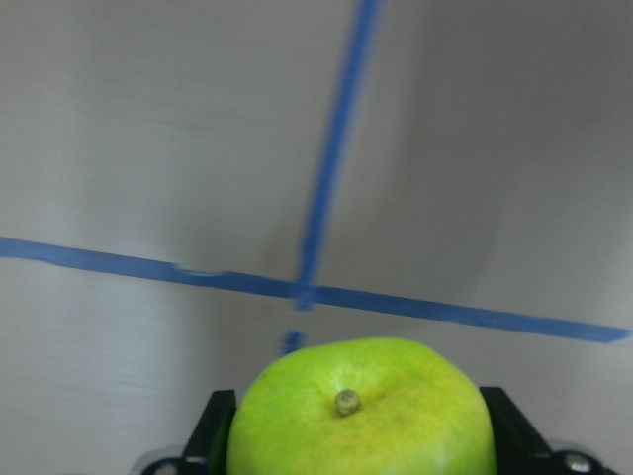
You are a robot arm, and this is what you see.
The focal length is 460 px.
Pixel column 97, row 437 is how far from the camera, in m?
0.204 metres
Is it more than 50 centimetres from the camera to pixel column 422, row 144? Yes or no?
no
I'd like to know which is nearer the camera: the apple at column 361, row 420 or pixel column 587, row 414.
the apple at column 361, row 420
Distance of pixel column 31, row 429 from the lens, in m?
0.198 metres
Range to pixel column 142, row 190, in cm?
18.6 centimetres
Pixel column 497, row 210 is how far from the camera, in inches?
8.3 inches
